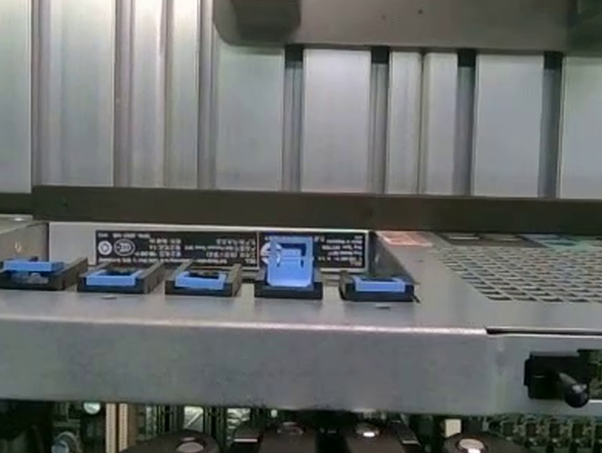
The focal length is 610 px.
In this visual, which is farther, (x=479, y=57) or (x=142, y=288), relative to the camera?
(x=479, y=57)

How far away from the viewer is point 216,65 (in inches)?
10.86

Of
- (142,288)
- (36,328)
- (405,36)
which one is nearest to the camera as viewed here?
(36,328)

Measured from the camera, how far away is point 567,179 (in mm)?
282

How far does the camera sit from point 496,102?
27.8cm

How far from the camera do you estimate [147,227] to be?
0.878 ft

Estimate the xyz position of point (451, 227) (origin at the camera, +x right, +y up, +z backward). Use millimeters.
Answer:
(66, 0, -268)

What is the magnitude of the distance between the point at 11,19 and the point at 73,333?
0.215 meters

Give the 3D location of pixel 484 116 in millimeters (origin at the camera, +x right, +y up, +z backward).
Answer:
(84, 51, -278)

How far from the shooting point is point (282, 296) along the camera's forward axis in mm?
137

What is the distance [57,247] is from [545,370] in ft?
0.712

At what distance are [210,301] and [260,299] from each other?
1.1 centimetres

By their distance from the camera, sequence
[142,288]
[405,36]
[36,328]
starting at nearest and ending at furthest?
[36,328], [142,288], [405,36]

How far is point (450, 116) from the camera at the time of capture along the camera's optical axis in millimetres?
279

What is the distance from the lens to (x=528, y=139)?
0.917 ft

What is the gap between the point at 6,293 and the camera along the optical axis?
0.132 meters

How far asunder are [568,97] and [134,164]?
0.203 meters

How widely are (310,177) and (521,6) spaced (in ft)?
0.401

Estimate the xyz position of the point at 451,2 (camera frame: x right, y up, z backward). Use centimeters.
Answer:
(6.8, 10.1, -26.8)

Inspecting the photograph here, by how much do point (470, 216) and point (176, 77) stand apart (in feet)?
0.483

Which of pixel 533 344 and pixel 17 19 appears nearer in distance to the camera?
pixel 533 344

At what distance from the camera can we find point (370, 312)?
127 millimetres

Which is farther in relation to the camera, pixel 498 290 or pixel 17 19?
pixel 17 19
